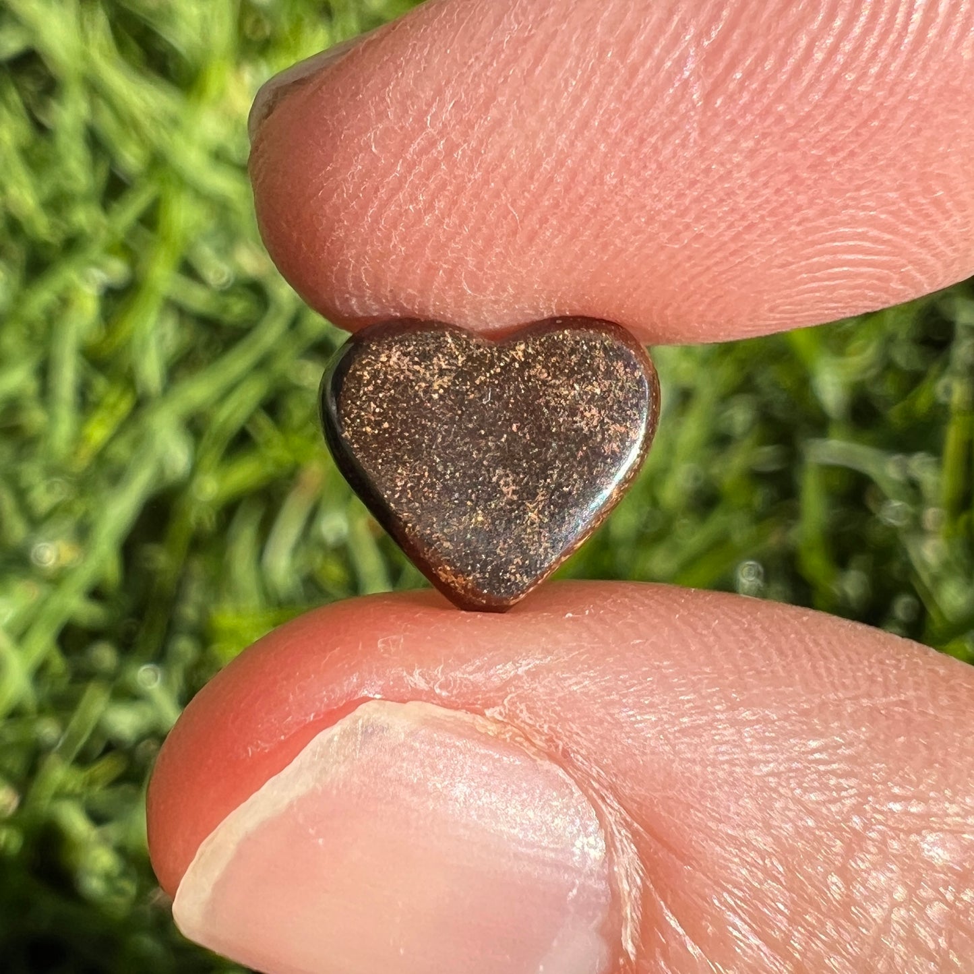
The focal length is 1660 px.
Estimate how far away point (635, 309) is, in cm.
5.8
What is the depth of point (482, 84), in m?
0.054
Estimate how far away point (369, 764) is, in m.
0.052
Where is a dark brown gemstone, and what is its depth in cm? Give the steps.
Pixel: (491, 443)
Edges: (333, 452), (654, 429)
Size in the image = √((654 - 333)² + (452 - 429)²) = 322 px
Actual size ≈ 1.0 cm
Depth = focal length × actual size / size in the image = 1660 × 1.0 / 322 = 5.2 cm
